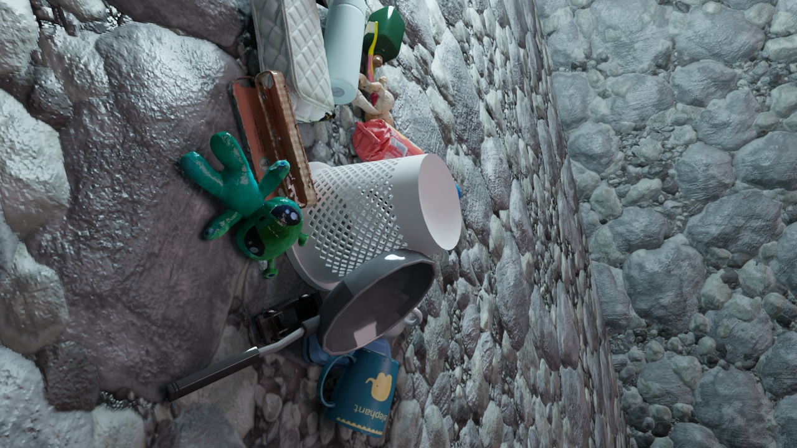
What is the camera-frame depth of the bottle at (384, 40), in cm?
108.1
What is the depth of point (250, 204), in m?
0.653
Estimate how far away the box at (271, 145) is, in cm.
74.3
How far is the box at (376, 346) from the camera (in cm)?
85.6
